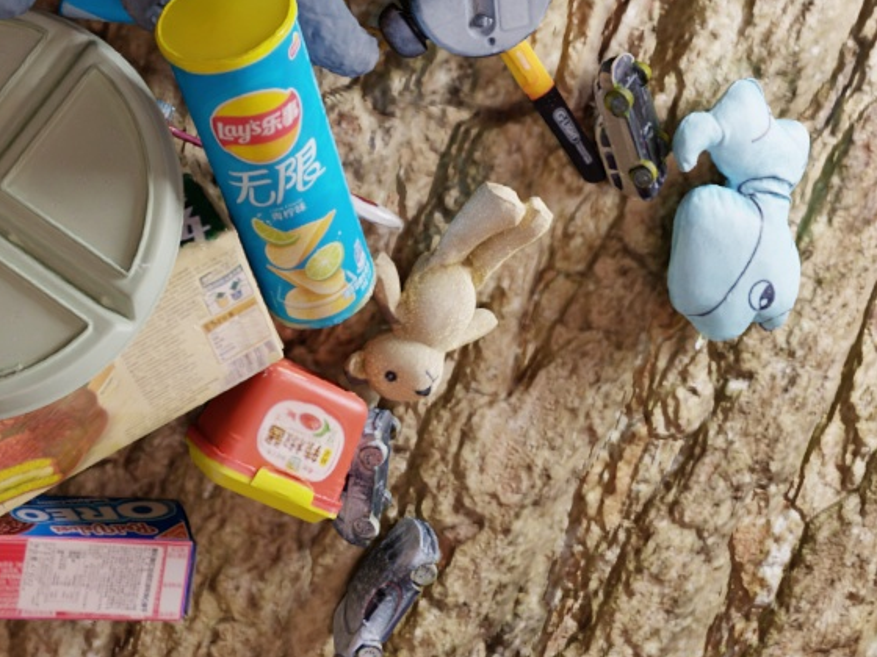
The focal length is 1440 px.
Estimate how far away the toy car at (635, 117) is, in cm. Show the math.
Edges: (607, 59), (648, 201)
True size ~ 8.9 cm
Size in pixels = sqrt((648 - 607)**2 + (201 - 59)**2) = 148 px
Depth = focal length * true size / size in pixels = 1440 * 8.9 / 148 = 86.6 cm
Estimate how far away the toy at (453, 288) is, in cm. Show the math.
Edges: (499, 183), (382, 400)
True size ~ 14.8 cm
Size in pixels = sqrt((499 - 382)**2 + (400 - 183)**2) = 247 px
Depth = focal length * true size / size in pixels = 1440 * 14.8 / 247 = 86.3 cm
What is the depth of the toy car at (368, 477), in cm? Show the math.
Edges: (390, 411), (352, 544)
True size ~ 8.7 cm
Size in pixels = sqrt((390 - 352)**2 + (544 - 411)**2) = 138 px
Depth = focal length * true size / size in pixels = 1440 * 8.7 / 138 = 90.8 cm
